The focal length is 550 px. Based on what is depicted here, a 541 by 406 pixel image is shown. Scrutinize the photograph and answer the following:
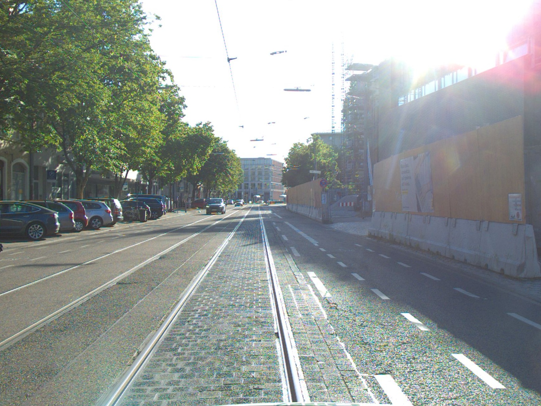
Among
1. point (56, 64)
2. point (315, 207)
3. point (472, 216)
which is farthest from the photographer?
point (315, 207)

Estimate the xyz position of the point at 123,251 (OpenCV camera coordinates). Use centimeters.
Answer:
(-422, 134, 1589)

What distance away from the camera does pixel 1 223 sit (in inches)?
688

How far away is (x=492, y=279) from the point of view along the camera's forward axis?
1030 centimetres

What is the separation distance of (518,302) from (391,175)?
1324 centimetres

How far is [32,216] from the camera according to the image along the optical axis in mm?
21856

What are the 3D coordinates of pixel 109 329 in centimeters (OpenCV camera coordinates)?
(-189, 141, 650)

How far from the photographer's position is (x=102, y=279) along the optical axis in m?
10.6

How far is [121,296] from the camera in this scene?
28.3 ft

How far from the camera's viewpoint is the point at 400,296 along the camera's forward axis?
847cm

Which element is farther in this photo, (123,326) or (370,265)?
(370,265)

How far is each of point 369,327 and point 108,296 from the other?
432cm

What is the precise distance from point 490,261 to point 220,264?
6.04 m

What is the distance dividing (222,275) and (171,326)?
439cm

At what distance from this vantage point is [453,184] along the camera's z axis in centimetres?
1414

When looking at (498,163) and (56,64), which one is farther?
(56,64)

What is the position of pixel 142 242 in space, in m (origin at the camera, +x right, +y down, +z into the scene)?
(-4.48, 1.32, 19.28)

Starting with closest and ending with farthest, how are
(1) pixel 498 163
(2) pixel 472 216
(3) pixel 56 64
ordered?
(1) pixel 498 163
(2) pixel 472 216
(3) pixel 56 64

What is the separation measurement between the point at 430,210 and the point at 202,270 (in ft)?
25.7

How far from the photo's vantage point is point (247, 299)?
8.19m

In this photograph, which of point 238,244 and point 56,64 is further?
point 56,64

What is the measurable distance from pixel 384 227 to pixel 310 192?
26.7 metres

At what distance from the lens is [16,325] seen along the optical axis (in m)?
6.83
